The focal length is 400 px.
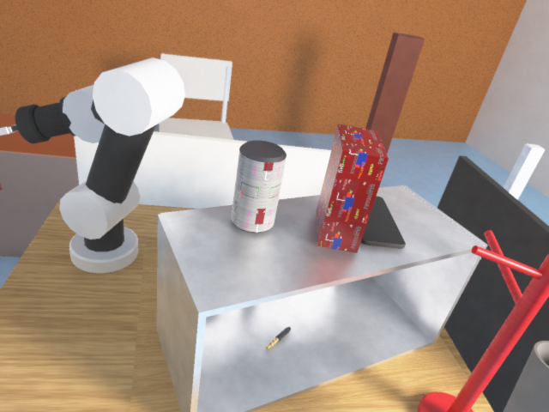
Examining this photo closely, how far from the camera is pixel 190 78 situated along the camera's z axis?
2.462 meters

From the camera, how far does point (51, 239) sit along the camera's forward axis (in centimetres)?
88.1

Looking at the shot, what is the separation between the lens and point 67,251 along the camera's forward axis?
856mm

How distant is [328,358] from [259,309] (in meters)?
0.161

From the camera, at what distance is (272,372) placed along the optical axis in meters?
0.672

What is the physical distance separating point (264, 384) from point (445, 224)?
1.344ft

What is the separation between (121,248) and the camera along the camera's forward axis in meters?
0.838

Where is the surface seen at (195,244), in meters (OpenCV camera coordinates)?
(-0.108, 0.052, 0.549)

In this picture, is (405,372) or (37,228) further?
(37,228)

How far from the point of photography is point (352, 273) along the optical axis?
54.9 centimetres

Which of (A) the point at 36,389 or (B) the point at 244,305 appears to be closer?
(B) the point at 244,305

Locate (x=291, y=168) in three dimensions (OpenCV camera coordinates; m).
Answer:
(0.051, -0.115, 1.240)

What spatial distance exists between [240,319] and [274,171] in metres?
0.344

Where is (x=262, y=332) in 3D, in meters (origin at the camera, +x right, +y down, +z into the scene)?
(-0.023, 0.232, 0.740)

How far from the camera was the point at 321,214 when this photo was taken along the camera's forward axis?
60.5cm

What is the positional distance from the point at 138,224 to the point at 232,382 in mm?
484

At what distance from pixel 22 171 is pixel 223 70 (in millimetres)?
1274

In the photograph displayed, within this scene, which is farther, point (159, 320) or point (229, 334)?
point (229, 334)

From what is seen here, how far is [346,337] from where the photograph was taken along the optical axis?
76.2cm

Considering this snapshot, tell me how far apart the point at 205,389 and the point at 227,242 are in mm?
246

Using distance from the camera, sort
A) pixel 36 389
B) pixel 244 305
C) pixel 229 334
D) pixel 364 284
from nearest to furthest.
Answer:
1. pixel 244 305
2. pixel 36 389
3. pixel 229 334
4. pixel 364 284

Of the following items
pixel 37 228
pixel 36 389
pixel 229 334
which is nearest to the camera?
pixel 36 389

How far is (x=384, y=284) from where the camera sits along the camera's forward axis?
2.926ft
